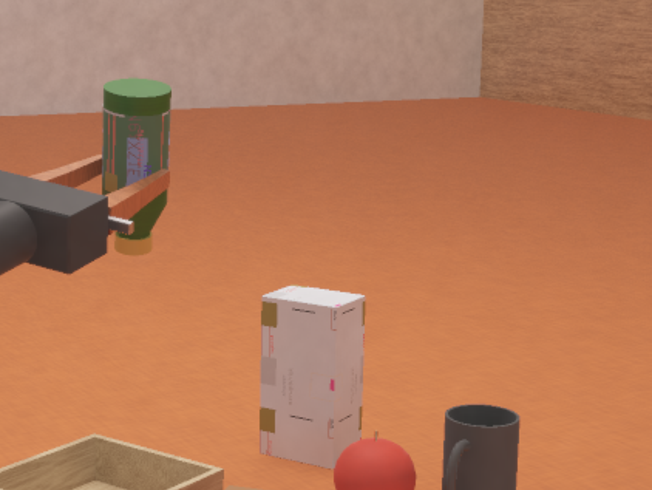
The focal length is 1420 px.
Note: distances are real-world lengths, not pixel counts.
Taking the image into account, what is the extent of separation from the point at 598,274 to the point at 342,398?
1.126 meters

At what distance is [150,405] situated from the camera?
1.715m

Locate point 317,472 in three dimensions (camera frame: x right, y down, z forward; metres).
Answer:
(-0.009, 0.242, 1.505)

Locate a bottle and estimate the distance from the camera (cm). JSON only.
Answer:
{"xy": [136, 150], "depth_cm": 107.8}

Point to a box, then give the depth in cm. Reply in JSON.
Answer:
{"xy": [311, 374], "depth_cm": 150.8}

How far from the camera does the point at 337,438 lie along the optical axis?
1516 millimetres

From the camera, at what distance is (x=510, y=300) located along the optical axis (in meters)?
2.315

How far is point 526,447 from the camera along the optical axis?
160.4 cm

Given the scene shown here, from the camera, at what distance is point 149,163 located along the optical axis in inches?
42.73

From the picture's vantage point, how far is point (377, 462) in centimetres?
135.5

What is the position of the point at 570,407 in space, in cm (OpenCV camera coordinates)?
(30.2, 20.0, 175.6)

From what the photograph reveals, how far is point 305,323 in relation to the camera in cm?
150.1

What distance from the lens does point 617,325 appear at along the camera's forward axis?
7.122 ft
